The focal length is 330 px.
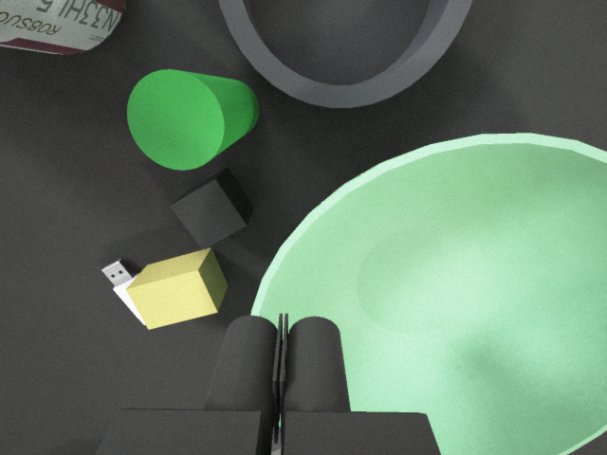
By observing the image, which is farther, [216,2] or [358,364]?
[358,364]

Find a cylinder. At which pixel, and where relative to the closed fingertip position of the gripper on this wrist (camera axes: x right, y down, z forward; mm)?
(189, 117), offset (-24, -60, -4)

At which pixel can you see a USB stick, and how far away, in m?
[121, 281], 0.183 m

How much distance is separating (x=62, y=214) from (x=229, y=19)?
5.23 inches

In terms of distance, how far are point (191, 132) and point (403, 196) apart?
0.105 meters

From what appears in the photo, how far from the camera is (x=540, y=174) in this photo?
5.26 inches

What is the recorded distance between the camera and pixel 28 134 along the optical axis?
0.159 m

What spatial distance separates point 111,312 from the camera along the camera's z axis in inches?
7.80

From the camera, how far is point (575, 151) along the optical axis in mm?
105

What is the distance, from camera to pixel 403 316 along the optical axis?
0.636 feet

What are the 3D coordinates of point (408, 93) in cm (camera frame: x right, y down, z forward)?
(4.8, -6.1, 15.2)

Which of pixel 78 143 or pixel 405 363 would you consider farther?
pixel 405 363

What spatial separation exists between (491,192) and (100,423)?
288 mm

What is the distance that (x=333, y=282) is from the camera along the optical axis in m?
0.182

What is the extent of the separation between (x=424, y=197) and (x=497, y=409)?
125 mm

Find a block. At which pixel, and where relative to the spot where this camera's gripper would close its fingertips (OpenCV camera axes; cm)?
(213,209), offset (-3.4, -4.0, 5.7)

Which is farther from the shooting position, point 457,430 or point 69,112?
point 457,430

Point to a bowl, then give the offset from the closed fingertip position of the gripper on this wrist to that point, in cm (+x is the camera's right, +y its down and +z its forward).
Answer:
(465,290), offset (9.6, 0.4, 9.7)

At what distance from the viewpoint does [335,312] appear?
0.618ft

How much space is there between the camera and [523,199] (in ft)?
0.495

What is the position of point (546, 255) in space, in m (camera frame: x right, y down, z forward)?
(0.121, 0.014, 0.165)
